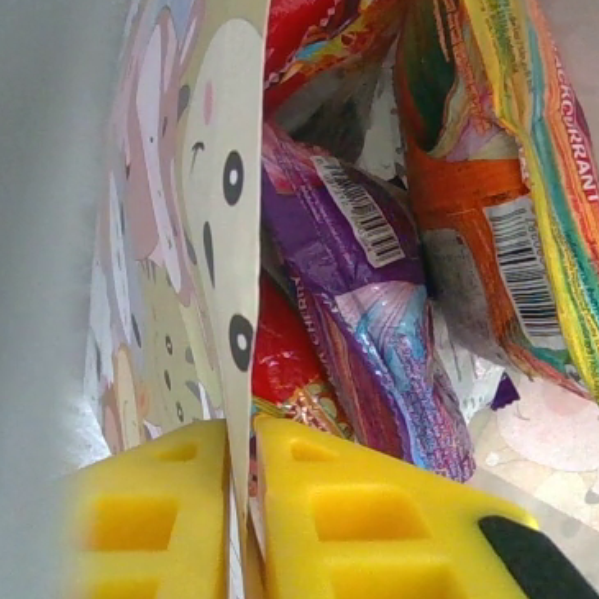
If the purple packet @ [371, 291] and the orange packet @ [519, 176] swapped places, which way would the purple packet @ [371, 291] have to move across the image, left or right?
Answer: Right.
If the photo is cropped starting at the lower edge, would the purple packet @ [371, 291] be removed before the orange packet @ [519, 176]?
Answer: Yes.
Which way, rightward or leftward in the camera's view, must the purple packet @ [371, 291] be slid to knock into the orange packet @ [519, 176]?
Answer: Rightward.
